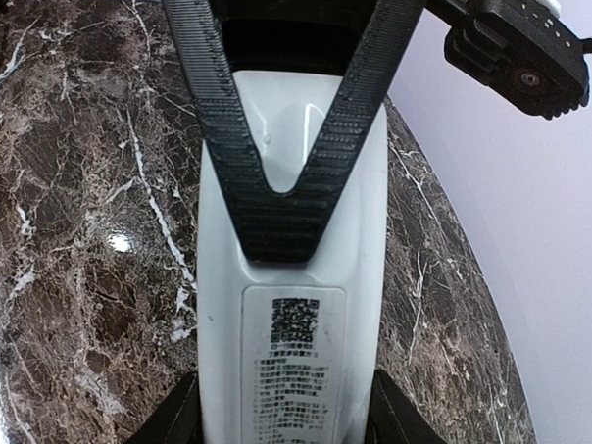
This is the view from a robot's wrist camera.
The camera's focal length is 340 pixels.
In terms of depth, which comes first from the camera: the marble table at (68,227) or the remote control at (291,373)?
the remote control
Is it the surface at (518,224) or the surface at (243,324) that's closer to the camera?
the surface at (243,324)
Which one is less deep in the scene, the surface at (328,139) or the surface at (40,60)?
the surface at (328,139)
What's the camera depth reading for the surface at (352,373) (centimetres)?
approximately 7.7 centimetres
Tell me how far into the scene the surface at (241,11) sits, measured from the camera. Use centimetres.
approximately 6.9 centimetres
